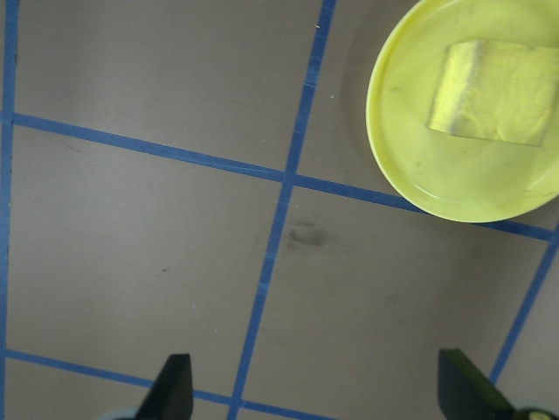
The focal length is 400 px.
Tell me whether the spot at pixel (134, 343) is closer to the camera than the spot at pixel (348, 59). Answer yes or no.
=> no
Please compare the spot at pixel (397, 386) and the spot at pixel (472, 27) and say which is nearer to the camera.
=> The spot at pixel (472, 27) is in front.
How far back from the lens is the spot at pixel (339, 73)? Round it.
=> That's 32 cm.
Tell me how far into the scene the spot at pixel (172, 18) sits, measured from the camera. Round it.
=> 31 cm, roughly.
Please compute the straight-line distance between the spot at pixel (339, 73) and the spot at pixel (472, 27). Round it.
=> 10 cm or so.
